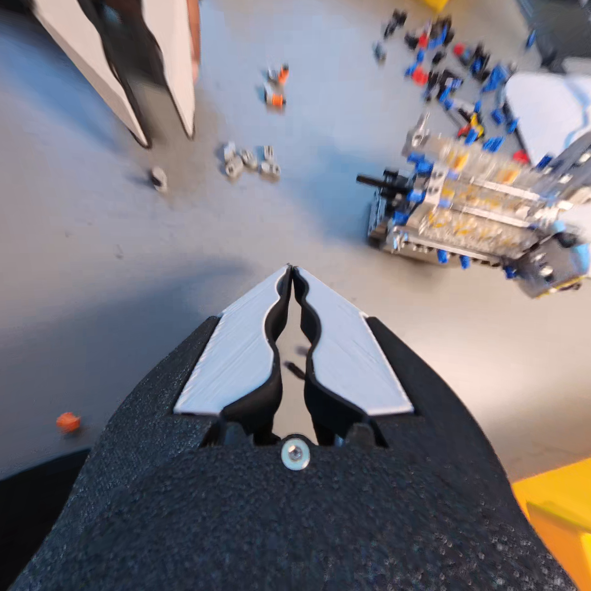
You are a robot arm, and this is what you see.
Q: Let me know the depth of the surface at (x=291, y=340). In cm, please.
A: 17.1 cm from the camera.
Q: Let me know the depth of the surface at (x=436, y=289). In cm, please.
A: 19.8 cm from the camera.
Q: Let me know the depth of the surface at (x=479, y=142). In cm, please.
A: 23.8 cm from the camera.
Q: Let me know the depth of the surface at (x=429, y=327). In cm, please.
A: 19.0 cm from the camera.
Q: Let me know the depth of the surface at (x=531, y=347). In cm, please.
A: 20.0 cm from the camera.
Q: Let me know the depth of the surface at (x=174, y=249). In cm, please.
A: 17.1 cm from the camera.
